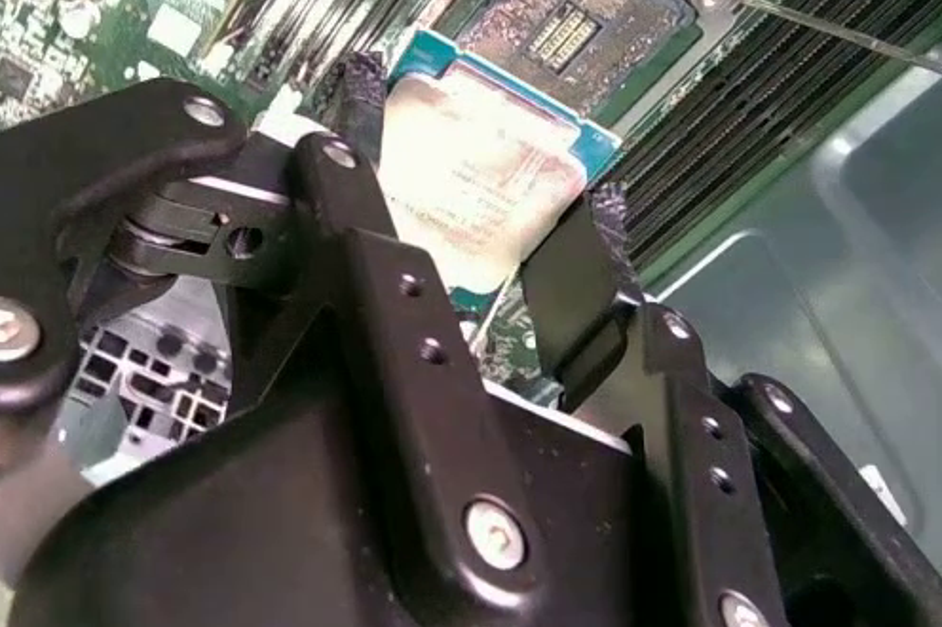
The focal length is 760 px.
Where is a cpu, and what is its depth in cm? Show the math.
Location: (462, 160)
Edges: (389, 96), (546, 230)
Size in pixels = √((546 - 389)² + (230 - 96)²) = 206 px
Actual size ≈ 4.1 cm
Distance from the camera = focal length × actual size / size in pixels = 760 × 4.1 / 206 = 15.1 cm
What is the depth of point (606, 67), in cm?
22.7
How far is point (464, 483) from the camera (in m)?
0.064
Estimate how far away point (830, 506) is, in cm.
9.4
